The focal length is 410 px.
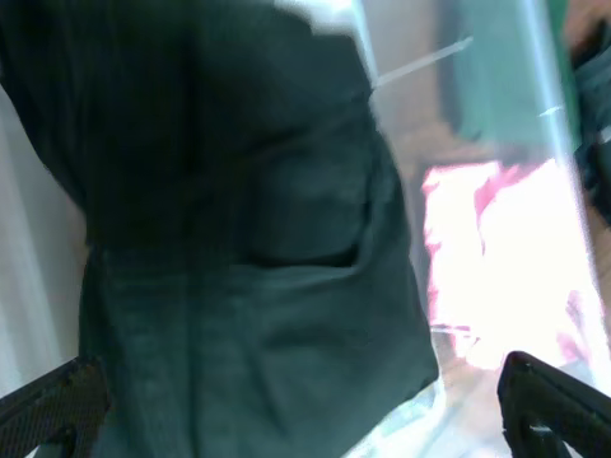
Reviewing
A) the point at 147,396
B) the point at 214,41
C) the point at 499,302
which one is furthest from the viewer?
the point at 499,302

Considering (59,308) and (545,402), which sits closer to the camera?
(545,402)

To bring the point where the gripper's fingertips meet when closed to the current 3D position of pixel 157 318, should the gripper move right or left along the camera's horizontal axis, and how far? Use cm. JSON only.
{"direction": "left", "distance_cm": 8.2}

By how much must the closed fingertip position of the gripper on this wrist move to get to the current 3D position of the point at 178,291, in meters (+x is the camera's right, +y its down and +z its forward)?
(-0.070, 0.003, 0.144)

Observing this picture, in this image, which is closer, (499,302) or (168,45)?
(168,45)

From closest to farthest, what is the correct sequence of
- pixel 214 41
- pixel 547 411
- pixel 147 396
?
pixel 547 411 → pixel 147 396 → pixel 214 41

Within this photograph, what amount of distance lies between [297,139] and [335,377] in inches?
6.10

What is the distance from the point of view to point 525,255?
0.351 m

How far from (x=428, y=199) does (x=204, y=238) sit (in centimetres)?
18.7

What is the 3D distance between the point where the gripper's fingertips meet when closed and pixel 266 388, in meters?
0.169

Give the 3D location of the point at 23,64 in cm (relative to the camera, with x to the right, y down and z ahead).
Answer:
(-16.5, -9.6, 23.4)

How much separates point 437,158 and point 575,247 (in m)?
0.151

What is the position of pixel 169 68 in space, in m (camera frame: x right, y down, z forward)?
(-0.082, -0.098, 0.247)

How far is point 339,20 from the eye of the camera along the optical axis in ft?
1.069

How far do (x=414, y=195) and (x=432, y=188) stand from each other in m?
0.015

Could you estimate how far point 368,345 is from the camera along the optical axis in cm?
28.0

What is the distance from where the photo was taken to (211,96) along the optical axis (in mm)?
250

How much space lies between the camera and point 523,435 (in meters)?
0.083

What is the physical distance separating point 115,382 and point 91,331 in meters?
0.032

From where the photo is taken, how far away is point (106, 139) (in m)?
0.239

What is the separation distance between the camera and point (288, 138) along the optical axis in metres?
0.260

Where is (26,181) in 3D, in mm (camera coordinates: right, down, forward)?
(-164, -28, 236)

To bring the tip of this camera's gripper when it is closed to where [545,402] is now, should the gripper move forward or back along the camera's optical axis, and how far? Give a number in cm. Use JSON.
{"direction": "back", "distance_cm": 1.9}

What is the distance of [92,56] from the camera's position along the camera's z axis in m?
0.236

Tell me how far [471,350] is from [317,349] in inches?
6.51

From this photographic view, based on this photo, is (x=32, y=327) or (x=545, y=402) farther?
(x=32, y=327)

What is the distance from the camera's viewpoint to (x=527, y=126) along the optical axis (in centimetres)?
37.7
